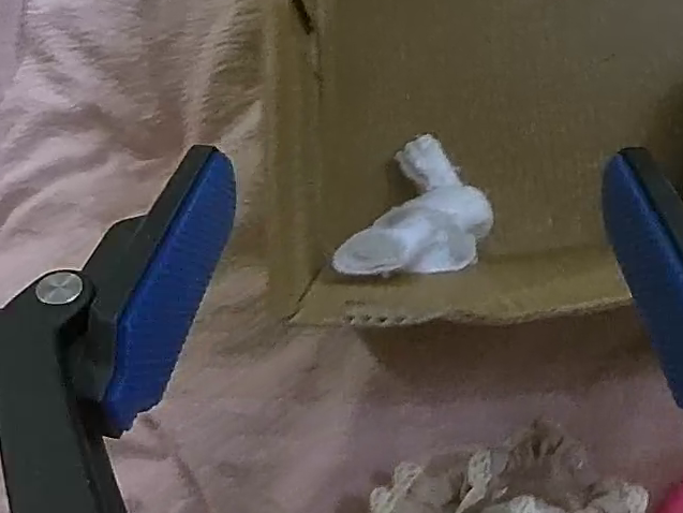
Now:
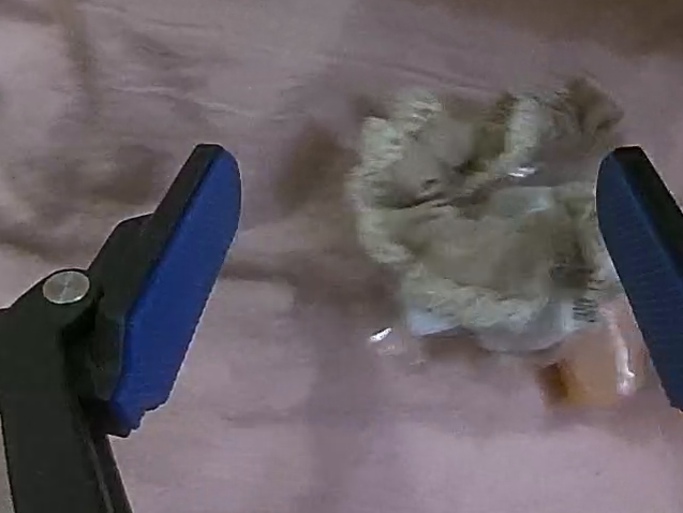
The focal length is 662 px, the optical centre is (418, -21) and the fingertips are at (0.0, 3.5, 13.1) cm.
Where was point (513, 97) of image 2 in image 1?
[471, 453]
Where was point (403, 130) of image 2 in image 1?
[398, 490]
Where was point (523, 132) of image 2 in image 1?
[481, 473]
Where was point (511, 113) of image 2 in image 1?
[470, 463]
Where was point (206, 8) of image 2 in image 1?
[257, 439]
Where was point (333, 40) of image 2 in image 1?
[344, 442]
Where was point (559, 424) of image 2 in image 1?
out of view
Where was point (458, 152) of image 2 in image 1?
[439, 496]
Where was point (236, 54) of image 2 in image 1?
[284, 462]
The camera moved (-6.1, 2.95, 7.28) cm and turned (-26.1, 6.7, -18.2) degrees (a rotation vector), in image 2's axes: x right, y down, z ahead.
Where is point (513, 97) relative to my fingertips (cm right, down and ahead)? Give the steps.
Match in image 1: (471, 453)
Lens distortion: too large to triangulate
Depth ≈ 15.2 cm
Right of the camera = (x - centre x) * depth / focal length = (513 - 418) * 15.2 / 662 = 2.2 cm
Down from the camera = (y - centre y) * depth / focal length = (97 - (-21)) * 15.2 / 662 = 2.7 cm
From the fingertips = (right, down, depth) - fingertips = (2.2, 2.7, 15.2) - (0.0, 3.5, 13.1) = (2.2, -0.8, 2.1) cm
Between the fingers? no
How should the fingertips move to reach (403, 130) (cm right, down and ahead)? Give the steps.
Match in image 1: (398, 490)
Lens distortion: too large to triangulate
Depth ≈ 13.6 cm
Right of the camera = (x - centre x) * depth / focal length = (403 - 418) * 13.6 / 662 = -0.3 cm
Down from the camera = (y - centre y) * depth / focal length = (130 - (-21)) * 13.6 / 662 = 3.1 cm
From the fingertips = (right, down, depth) - fingertips = (-0.3, 3.1, 13.6) - (0.0, 3.5, 13.1) = (-0.3, -0.4, 0.5) cm
Between the fingers? maybe
